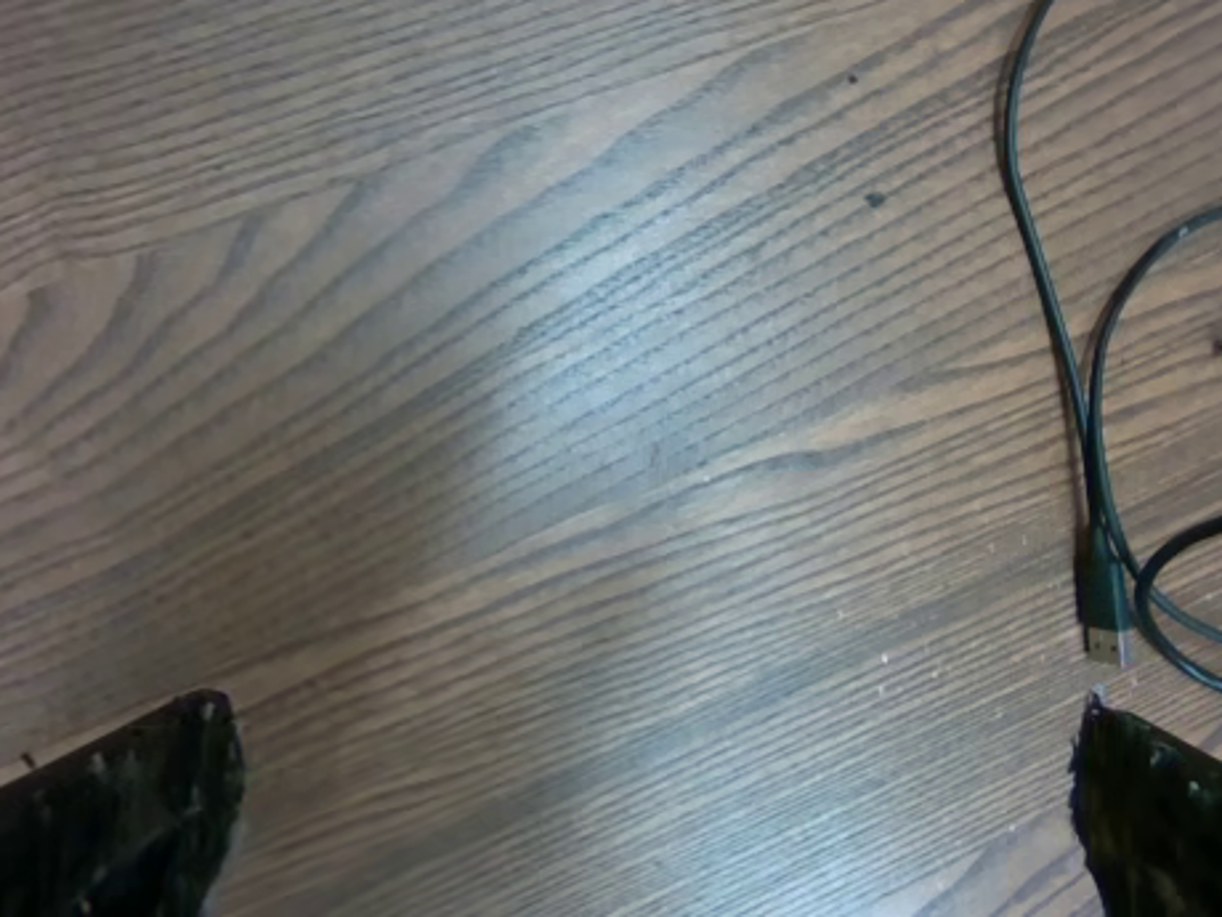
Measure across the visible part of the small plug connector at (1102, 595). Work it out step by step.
True size ≈ 4.9 cm
Edge pixels: (1096, 527), (1108, 662)
Apparent size = √((1108 − 1096)² + (662 − 527)²) = 136 px
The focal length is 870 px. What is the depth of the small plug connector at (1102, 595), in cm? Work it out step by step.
Distance from the camera = focal length × true size ÷ apparent size = 870 × 4.9 ÷ 136 = 31.3 cm
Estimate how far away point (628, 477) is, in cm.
27.5
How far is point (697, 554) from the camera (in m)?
0.28
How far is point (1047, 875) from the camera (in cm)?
30.8
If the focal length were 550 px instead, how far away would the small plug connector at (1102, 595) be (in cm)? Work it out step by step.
Distance from the camera = focal length × true size ÷ apparent size = 550 × 4.9 ÷ 136 = 19.8 cm
